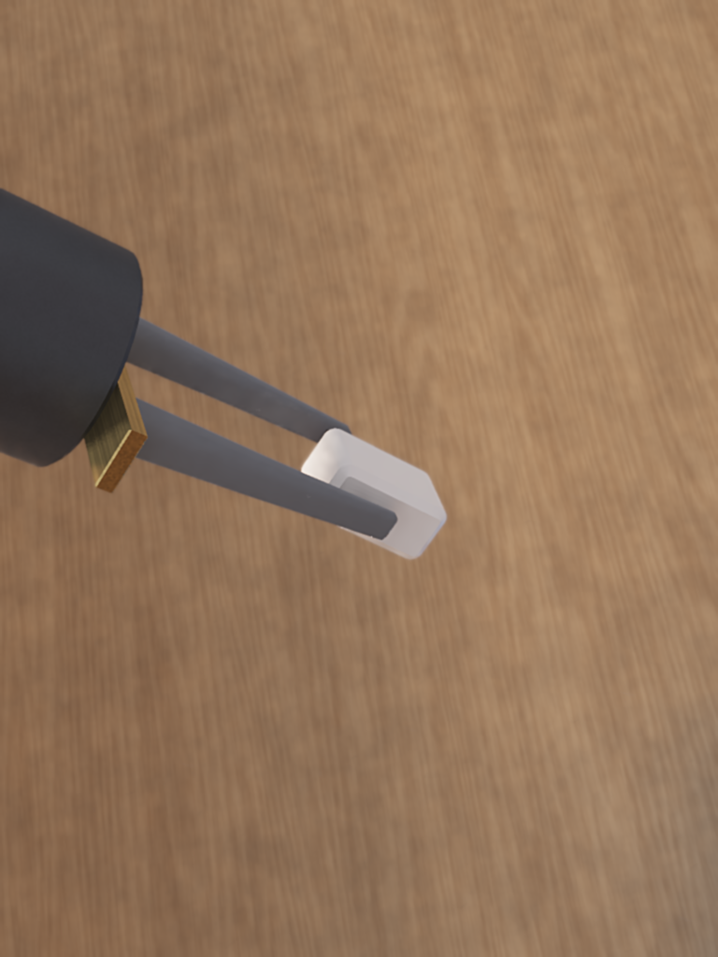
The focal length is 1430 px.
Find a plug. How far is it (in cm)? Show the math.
Pixel: (380, 489)
Edge pixels: (307, 462), (439, 528)
Size in pixels = sqrt((439 - 307)^2 + (528 - 462)^2) = 148 px
Real size ≈ 5.1 cm
Depth = focal length * real size / size in pixels = 1430 * 5.1 / 148 = 49.3 cm
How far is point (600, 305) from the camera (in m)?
1.998
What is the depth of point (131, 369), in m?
1.958
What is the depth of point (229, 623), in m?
1.790
